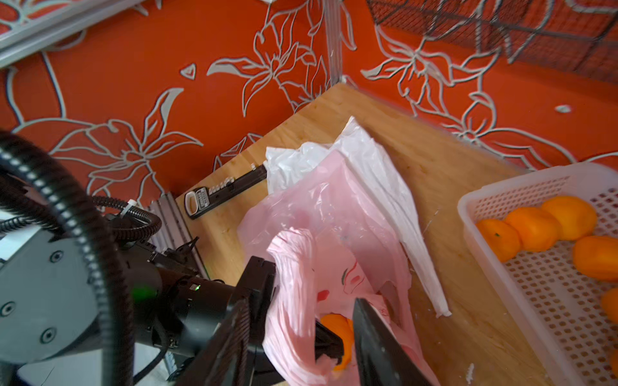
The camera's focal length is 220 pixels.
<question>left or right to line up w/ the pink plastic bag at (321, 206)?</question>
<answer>That's right.</answer>
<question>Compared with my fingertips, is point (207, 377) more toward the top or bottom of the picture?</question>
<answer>Point (207, 377) is nearer the bottom of the picture than the fingertips.</answer>
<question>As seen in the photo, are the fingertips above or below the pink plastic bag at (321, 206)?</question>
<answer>In the photo, the fingertips are below the pink plastic bag at (321, 206).</answer>
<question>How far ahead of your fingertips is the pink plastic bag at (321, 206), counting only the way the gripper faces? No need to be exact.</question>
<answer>Approximately 38 cm.</answer>
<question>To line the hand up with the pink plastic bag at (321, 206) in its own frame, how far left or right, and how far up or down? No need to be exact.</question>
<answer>Move 4 cm to the right and 18 cm down.</answer>
